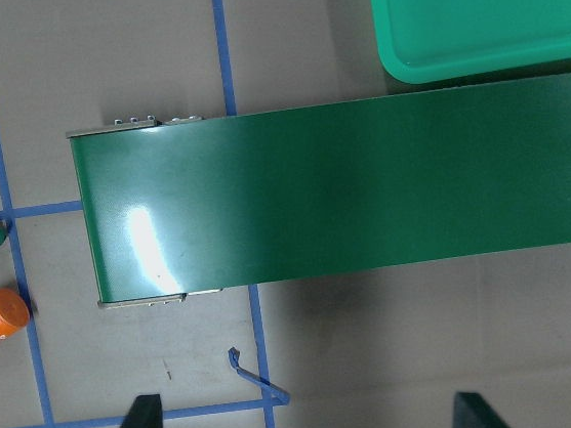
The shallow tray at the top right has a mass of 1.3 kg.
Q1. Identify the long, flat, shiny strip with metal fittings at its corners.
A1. It looks like a conveyor belt.

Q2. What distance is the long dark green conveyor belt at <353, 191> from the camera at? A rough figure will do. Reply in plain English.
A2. I'd say 42 cm.

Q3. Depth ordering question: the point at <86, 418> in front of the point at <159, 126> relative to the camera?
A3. nope

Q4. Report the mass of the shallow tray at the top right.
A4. The tray's mass is 1.3 kg.

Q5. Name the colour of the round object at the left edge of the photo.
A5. Orange

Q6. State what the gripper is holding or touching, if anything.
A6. Nothing

